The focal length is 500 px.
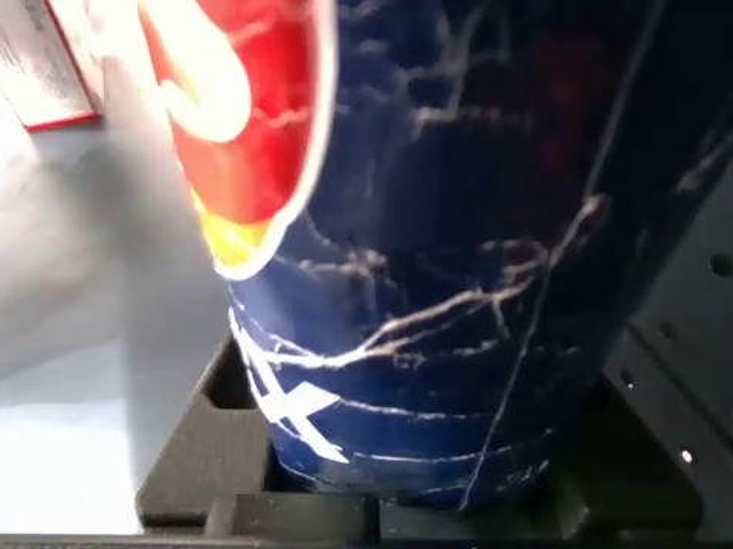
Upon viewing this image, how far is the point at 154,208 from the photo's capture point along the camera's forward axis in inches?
10.90

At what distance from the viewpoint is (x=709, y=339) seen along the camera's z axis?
119mm

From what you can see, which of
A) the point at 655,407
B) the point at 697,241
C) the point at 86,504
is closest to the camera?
the point at 697,241

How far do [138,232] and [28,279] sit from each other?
57 mm

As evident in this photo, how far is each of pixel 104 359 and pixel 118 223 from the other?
8.6 centimetres

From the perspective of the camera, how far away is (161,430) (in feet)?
0.644

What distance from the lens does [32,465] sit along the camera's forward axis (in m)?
0.188

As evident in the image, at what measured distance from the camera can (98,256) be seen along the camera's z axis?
0.255 metres

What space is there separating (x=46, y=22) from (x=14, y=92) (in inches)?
2.09

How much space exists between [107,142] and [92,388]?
0.177 m

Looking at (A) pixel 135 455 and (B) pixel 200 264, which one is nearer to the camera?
(A) pixel 135 455

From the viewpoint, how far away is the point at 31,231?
267 millimetres

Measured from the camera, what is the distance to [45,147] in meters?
0.313

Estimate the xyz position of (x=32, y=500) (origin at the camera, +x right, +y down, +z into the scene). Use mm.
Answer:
(-123, 84, 180)

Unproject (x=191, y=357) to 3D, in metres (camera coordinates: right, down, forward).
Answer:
(-0.077, 0.036, 0.217)

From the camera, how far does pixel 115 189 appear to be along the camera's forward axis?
0.286 metres

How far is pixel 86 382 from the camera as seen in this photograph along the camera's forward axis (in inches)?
8.28

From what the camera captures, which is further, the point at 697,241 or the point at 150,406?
the point at 150,406

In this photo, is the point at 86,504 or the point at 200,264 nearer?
the point at 86,504

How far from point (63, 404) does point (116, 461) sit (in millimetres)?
38

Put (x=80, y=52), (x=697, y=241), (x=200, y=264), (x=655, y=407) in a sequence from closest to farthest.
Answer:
1. (x=697, y=241)
2. (x=655, y=407)
3. (x=200, y=264)
4. (x=80, y=52)

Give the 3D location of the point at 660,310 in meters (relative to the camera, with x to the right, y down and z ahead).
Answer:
(0.076, 0.009, 0.131)

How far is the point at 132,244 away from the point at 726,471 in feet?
0.855
